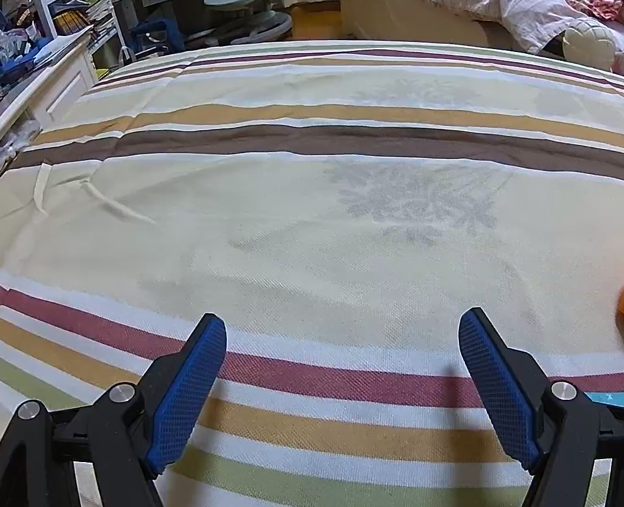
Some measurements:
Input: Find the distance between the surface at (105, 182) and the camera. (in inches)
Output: Roughly 8.5 inches from the viewpoint.
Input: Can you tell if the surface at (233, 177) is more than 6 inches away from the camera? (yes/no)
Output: yes
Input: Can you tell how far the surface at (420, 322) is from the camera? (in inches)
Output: Roughly 5.2 inches.
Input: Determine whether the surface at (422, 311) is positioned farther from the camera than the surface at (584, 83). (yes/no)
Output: no
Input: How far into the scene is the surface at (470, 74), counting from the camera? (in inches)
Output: I'd estimate 9.8 inches.
